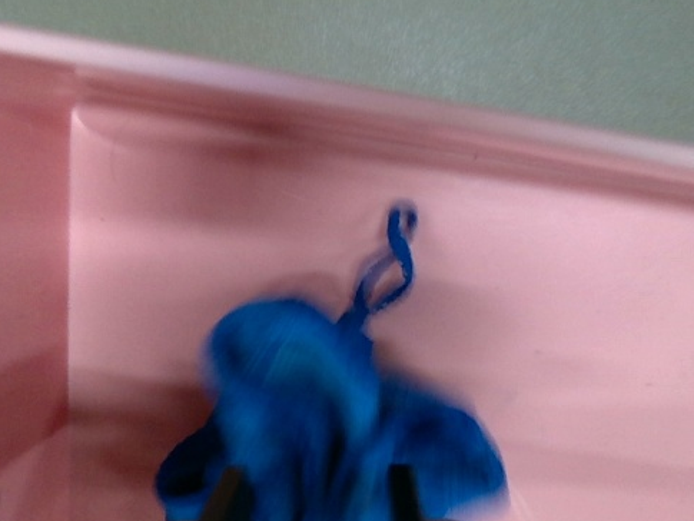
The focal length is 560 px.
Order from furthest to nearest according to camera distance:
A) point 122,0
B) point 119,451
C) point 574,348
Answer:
point 119,451
point 574,348
point 122,0

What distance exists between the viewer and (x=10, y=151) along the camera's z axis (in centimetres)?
17.0

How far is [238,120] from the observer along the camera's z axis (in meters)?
0.184

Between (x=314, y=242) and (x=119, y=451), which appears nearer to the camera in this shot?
(x=314, y=242)

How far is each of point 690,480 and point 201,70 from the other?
0.754 feet

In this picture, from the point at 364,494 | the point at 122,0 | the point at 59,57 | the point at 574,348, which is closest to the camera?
the point at 59,57

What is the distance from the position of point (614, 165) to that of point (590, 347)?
6.9cm

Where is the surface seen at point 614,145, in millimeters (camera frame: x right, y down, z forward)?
(82, -35, 170)

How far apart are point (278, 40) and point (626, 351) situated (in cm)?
16.1

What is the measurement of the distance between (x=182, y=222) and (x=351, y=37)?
3.29 inches

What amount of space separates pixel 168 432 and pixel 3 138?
0.394 ft

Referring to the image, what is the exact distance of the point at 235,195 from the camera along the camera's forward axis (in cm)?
19.2

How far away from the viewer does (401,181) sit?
0.188 m

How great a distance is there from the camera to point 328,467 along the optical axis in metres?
0.157

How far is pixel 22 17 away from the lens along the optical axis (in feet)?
0.593

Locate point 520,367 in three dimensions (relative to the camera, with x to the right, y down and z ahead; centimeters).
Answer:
(6.4, 3.9, 20.1)

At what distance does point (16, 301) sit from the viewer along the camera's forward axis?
0.182 metres

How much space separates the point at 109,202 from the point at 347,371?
105mm

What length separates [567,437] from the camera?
20.8cm

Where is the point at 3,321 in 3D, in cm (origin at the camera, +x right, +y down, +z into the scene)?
(-11.1, 2.0, 17.8)

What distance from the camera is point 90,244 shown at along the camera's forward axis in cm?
20.0

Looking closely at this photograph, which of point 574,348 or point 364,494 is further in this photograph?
point 574,348

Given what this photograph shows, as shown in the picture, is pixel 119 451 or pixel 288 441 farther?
pixel 119 451
